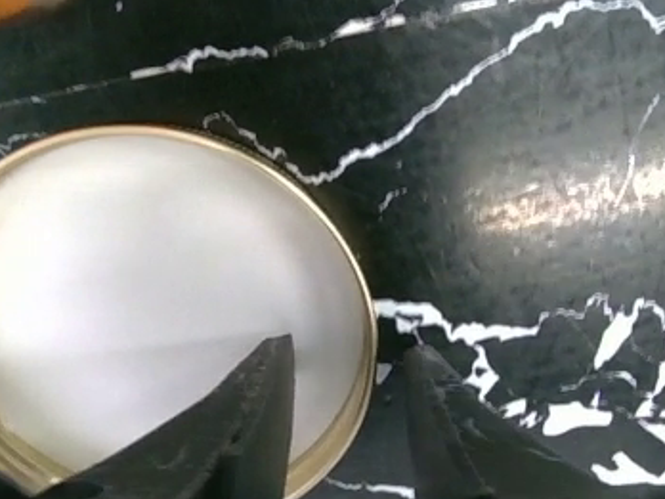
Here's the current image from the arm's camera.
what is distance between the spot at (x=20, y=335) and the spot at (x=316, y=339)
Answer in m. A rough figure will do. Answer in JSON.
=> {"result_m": 0.06}
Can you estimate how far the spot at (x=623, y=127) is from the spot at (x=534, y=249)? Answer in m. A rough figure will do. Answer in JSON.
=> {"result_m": 0.03}
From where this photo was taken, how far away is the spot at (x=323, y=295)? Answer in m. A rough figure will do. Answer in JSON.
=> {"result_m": 0.15}
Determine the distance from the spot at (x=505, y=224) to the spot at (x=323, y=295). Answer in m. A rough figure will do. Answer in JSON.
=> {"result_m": 0.04}
